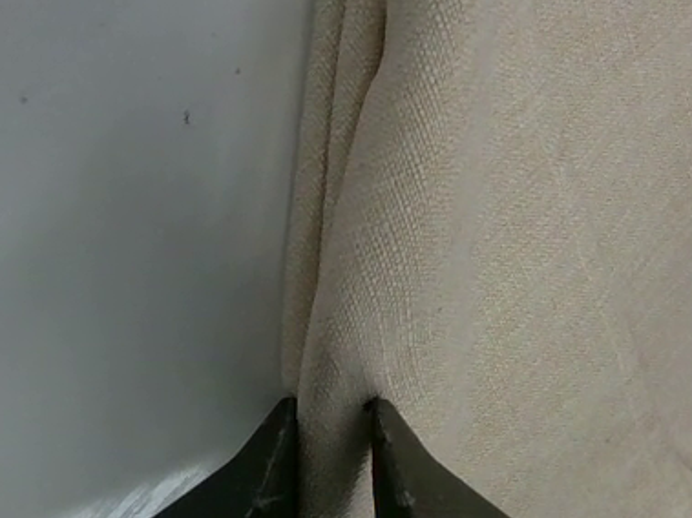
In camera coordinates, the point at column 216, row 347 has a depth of 5 inches.
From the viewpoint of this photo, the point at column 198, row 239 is 5 inches away.
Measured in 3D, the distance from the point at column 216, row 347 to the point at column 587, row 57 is 4 inches.
